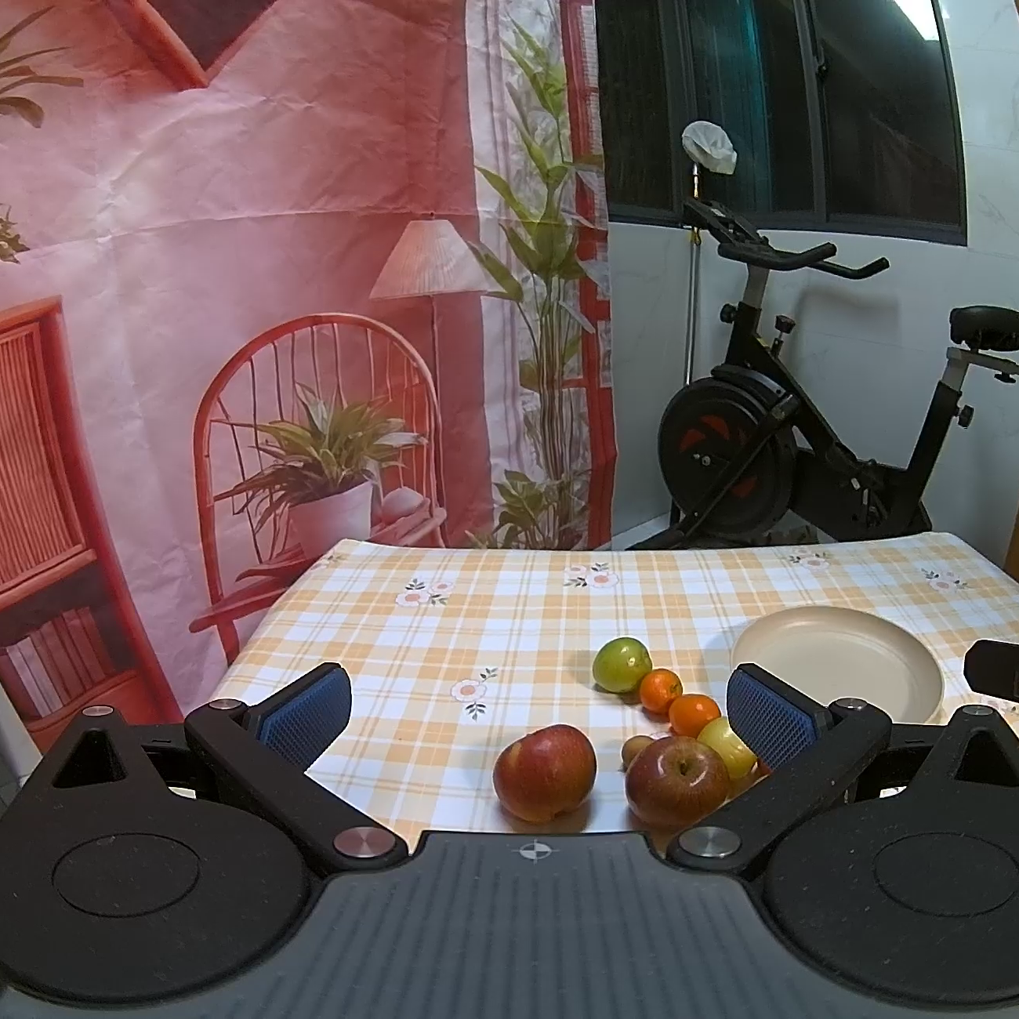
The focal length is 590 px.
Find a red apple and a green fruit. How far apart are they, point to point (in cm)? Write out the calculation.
Red apple: at (546, 773), depth: about 33.8 cm
Green fruit: at (620, 663), depth: about 45.8 cm
Gap in the image plane: about 7.4 cm
Depth gap = 45.8 - 33.8 = 12.0 cm
Distance = sqrt(gap in the image plane^2 + depth gap^2) = sqrt(7.4^2 + 12.0^2) = 14.1 cm
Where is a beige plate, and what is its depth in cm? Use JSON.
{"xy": [829, 652], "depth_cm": 48.4}
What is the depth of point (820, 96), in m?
1.26
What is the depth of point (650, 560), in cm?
69.7
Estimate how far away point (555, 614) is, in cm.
59.4
